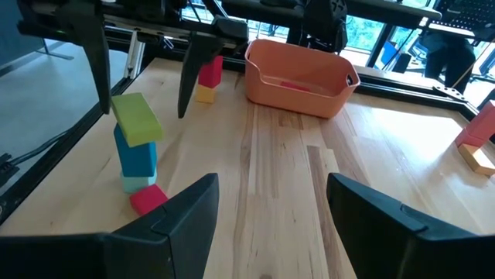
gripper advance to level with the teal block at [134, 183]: 13.9 centimeters
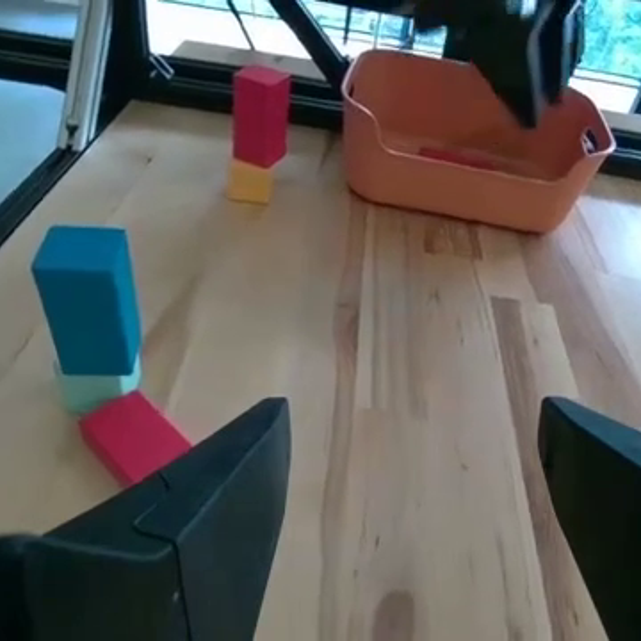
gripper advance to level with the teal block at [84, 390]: 14.1 centimeters
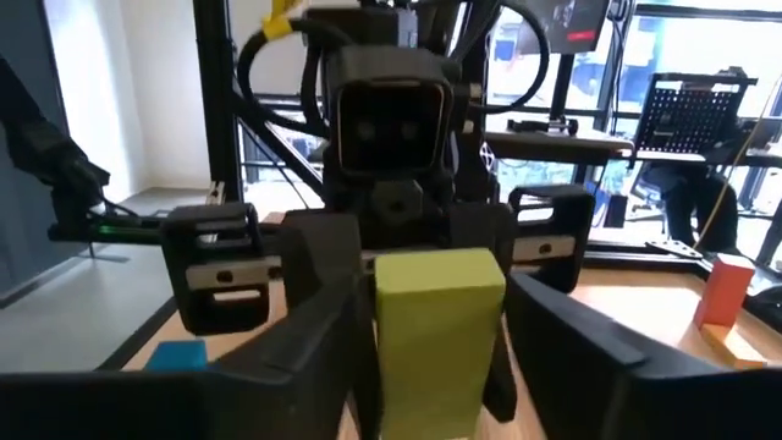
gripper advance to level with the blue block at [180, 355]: 11.7 centimeters
